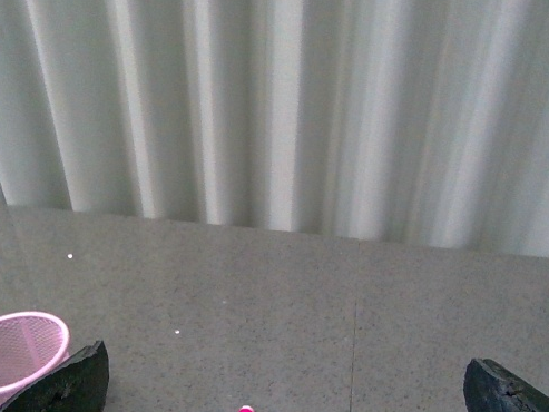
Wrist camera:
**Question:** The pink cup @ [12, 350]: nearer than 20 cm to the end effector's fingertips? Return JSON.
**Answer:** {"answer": false}

